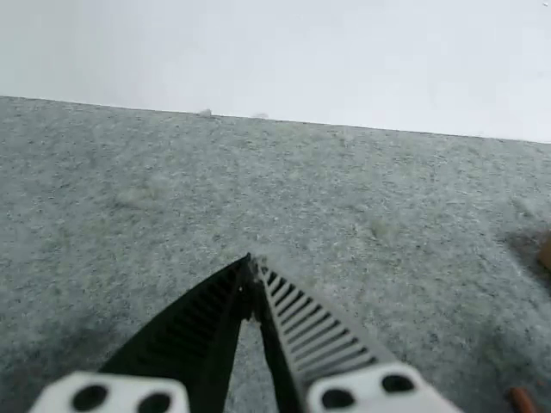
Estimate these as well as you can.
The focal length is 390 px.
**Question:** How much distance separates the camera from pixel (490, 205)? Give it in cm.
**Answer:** It's 36.9 centimetres away.

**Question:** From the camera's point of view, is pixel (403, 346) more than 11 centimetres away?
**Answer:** Yes

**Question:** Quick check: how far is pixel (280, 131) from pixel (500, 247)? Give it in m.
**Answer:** 0.245 metres

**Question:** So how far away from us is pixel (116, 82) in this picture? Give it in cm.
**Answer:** Close to 42.2 centimetres.

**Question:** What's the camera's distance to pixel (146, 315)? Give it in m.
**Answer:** Approximately 0.232 metres.

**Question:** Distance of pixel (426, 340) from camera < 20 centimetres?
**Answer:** No

